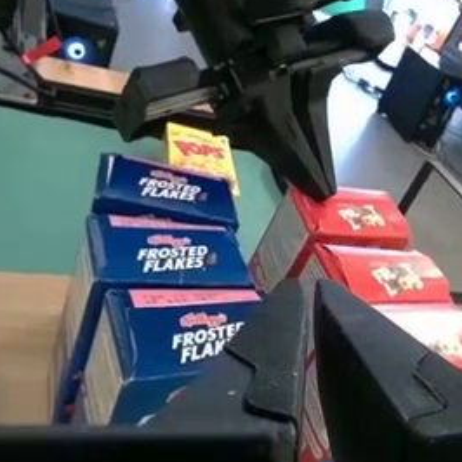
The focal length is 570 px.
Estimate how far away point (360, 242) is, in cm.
32.3
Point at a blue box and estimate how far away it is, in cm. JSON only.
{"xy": [143, 188], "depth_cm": 27.7}
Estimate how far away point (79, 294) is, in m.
0.246
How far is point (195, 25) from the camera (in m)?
0.328
